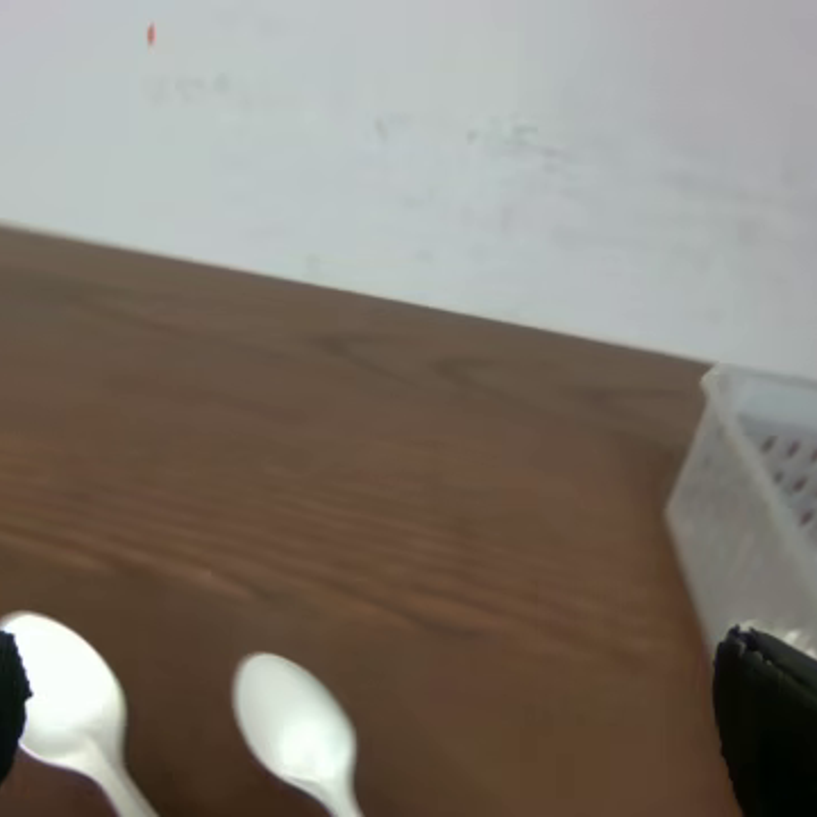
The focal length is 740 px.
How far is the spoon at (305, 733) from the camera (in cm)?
27.3
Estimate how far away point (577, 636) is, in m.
0.337
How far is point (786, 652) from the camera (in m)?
0.083
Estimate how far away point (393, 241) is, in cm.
59.7
